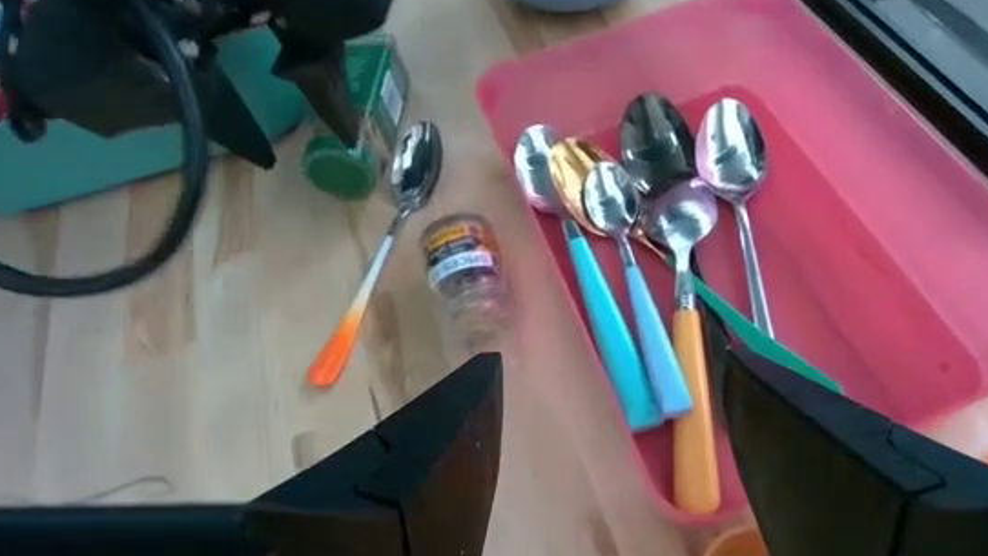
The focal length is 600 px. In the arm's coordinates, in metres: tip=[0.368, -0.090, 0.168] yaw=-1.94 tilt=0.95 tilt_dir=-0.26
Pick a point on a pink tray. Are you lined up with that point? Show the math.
Pink tray: pixel (930, 303)
Where the gripper would land if lowered vertically: (656, 548)
Gap right in the image ~ 0.146 m
Gap up in the image ~ 0.111 m
Image right, in the arm's axes = (cos(yaw), sin(yaw)) = (cos(-1.94), sin(-1.94)) = (-0.361, -0.933)
Image up, in the arm's axes = (-sin(yaw), cos(yaw)) = (0.933, -0.361)
Move = gap right * image right + gap up * image up = 0.146 * (-0.361, -0.933) + 0.111 * (0.933, -0.361) = (0.051, -0.176) m
New position = tip + move = (0.368, -0.090) + (0.051, -0.176) = (0.419, -0.266) m
Length of the move = sqrt(0.051**2 + (-0.176)**2) = 0.183 m
Lined up (within 0.02 m)? 0.183 >= 0.02, so no
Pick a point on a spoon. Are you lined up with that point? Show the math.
Spoon: pixel (416, 166)
Where the gripper would land if lowered vertically: (656, 548)
Gap right in the image ~ -0.127 m
Gap up in the image ~ 0.209 m
Image right, in the arm's axes = (cos(yaw), sin(yaw)) = (cos(-1.94), sin(-1.94)) = (-0.361, -0.933)
Image up, in the arm's axes = (-sin(yaw), cos(yaw)) = (0.933, -0.361)
Move = gap right * image right + gap up * image up = -0.127 * (-0.361, -0.933) + 0.209 * (0.933, -0.361) = (0.241, 0.043) m
New position = tip + move = (0.368, -0.090) + (0.241, 0.043) = (0.609, -0.047) m
Length of the move = sqrt(0.241**2 + 0.043**2) = 0.245 m
Lined up (within 0.02 m)? 0.245 >= 0.02, so no
